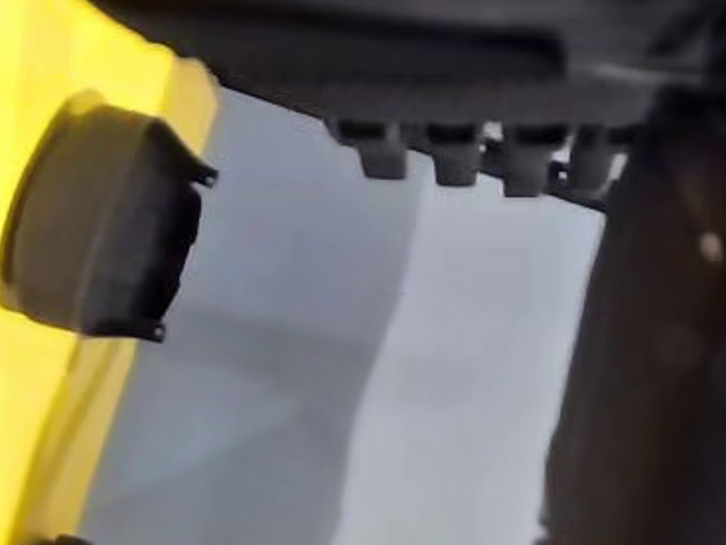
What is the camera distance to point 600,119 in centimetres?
5.8

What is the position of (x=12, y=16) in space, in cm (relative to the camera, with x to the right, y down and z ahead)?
(-14.3, -10.6, 28.2)

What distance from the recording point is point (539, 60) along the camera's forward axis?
50mm

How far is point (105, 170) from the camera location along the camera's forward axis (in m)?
0.344

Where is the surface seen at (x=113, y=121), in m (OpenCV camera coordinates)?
(-0.134, -0.082, 0.362)

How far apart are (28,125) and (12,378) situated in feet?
0.502

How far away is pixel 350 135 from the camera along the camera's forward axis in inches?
3.66

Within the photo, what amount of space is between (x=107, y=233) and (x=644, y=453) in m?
0.336

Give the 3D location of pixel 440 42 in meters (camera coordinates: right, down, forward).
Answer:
(0.007, -0.019, 0.050)

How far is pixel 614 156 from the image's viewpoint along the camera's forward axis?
0.113 m

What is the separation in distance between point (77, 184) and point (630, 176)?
0.334m

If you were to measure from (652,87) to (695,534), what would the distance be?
0.137ft

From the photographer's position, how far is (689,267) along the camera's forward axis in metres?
0.048

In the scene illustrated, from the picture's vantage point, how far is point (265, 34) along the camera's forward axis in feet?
0.174

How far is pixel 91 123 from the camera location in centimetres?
35.8

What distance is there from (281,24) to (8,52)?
0.285m

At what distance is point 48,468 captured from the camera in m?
0.496
